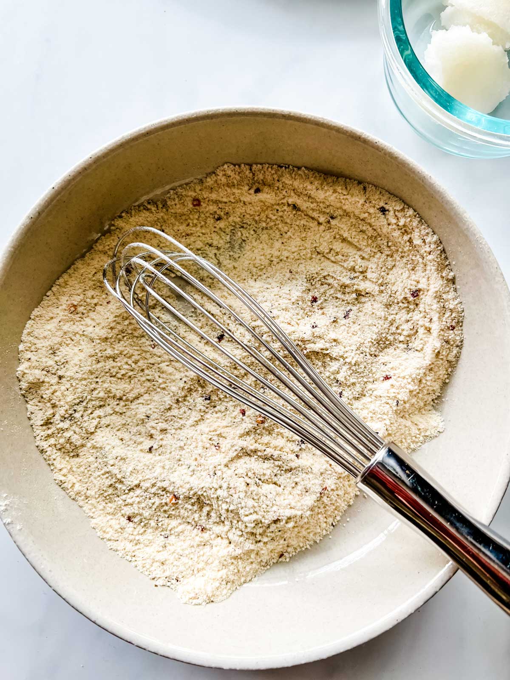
**Hey, how wide's the whisk wire loop? Measure in cm.**
That'd be about 3.9 centimeters.

**Can u tell how long the whisk wire loop is
Measure in cm.**
Roughly 14.5 centimeters.

